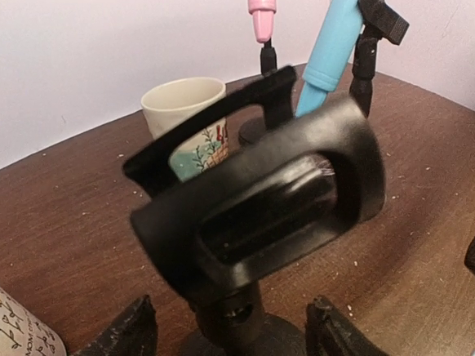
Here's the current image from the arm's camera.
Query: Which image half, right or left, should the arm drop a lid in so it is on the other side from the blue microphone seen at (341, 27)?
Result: left
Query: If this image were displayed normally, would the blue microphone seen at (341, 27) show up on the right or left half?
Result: right
